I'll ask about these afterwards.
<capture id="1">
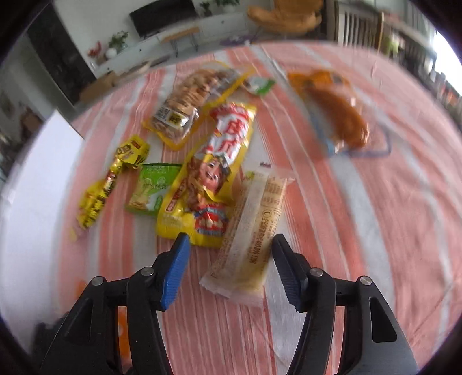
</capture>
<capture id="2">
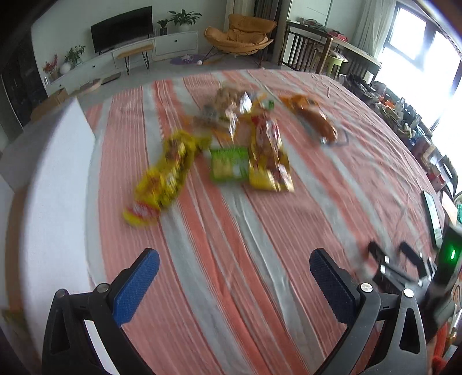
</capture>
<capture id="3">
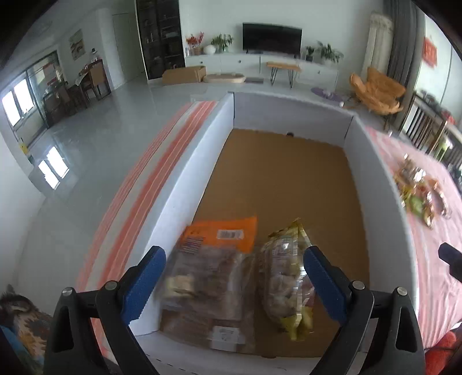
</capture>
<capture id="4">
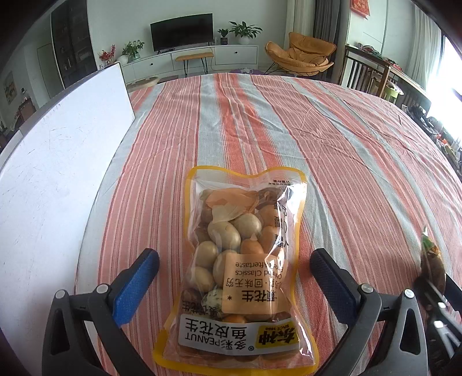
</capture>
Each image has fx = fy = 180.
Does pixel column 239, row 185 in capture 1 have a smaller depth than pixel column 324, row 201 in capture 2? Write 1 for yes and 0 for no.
1
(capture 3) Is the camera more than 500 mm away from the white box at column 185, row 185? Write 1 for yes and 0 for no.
0
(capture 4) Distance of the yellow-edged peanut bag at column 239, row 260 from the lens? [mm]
84 mm.
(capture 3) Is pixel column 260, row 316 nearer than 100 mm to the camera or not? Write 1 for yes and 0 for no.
0
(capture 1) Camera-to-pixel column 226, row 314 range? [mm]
107 mm.
